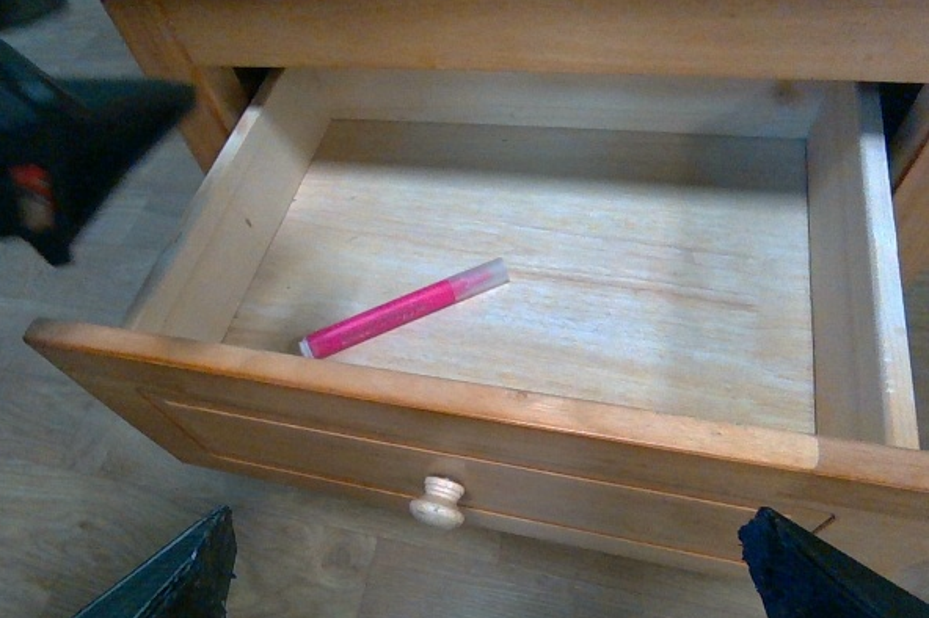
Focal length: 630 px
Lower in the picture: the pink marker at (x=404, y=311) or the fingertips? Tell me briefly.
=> The fingertips are lower in the picture.
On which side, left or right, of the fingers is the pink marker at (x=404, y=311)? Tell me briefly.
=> Left for the pink marker at (x=404, y=311).
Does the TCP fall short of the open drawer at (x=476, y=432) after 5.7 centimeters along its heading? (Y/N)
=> Y.
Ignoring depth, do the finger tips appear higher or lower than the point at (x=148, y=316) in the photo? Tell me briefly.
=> In the photo, the finger tips appear lower than the point at (x=148, y=316).
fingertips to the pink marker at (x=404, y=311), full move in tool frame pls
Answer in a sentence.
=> The fingertips will meet the pink marker at (x=404, y=311) after a gripper-frame move of 2.2 centimeters to the left, 7.5 centimeters down and 25.6 centimeters forward.
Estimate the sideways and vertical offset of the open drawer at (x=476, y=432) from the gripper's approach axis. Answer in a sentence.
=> Shift 0.9 centimeters to the right and 6.0 centimeters down.
